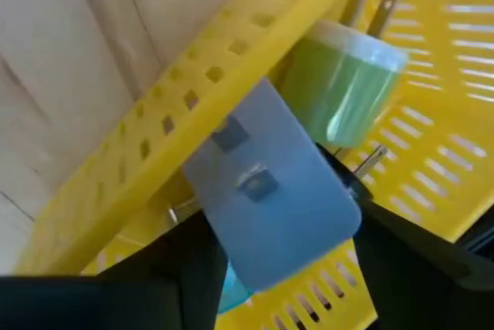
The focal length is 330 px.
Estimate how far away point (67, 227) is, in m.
0.069
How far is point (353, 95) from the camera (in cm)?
9.9
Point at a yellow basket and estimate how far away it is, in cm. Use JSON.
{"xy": [484, 102], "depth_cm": 11.9}
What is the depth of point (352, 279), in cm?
13.4
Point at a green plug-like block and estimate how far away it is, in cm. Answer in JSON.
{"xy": [347, 81], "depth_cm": 9.7}
